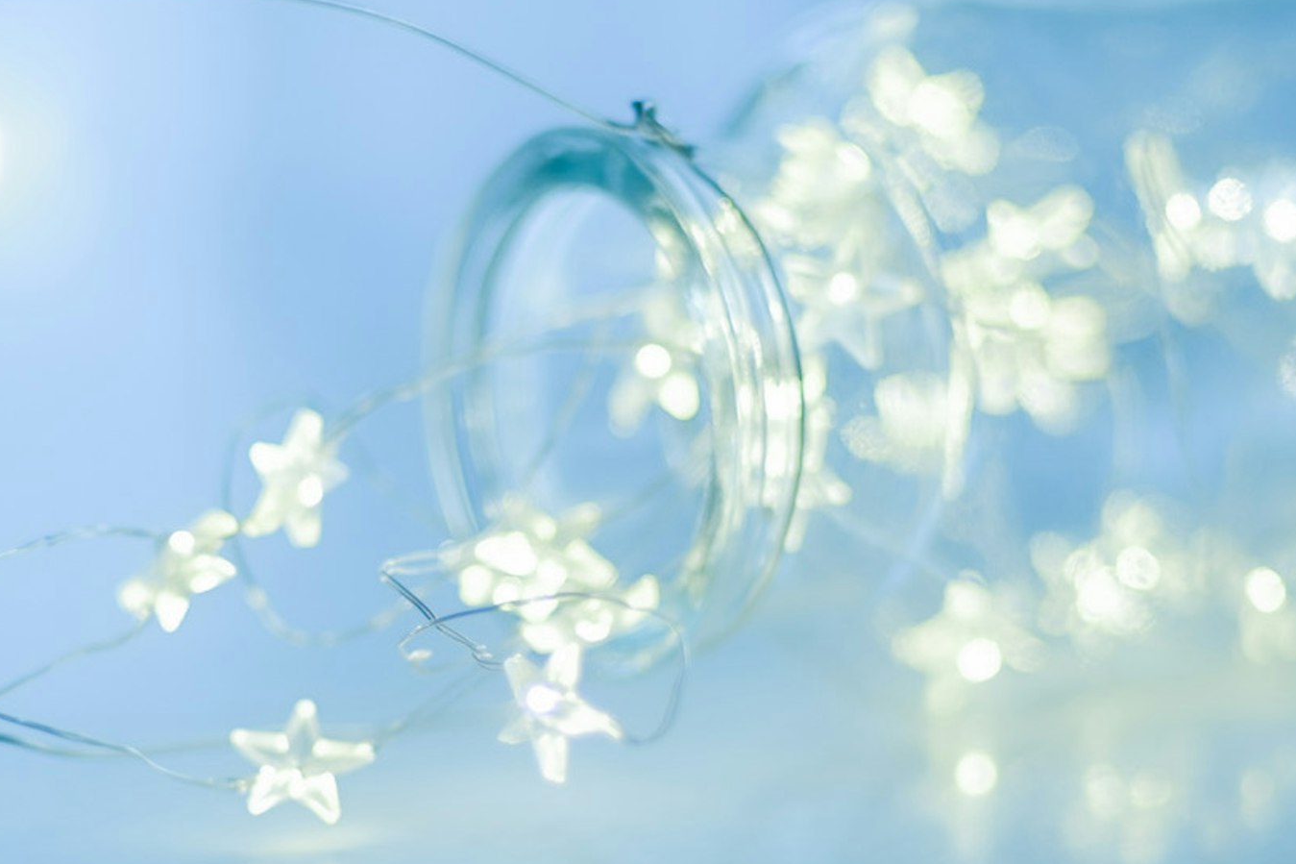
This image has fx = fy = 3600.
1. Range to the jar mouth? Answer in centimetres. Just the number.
32.4
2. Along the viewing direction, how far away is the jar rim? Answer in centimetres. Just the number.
28.0
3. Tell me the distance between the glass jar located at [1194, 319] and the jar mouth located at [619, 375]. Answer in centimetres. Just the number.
5.2
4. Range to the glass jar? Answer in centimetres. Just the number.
32.1
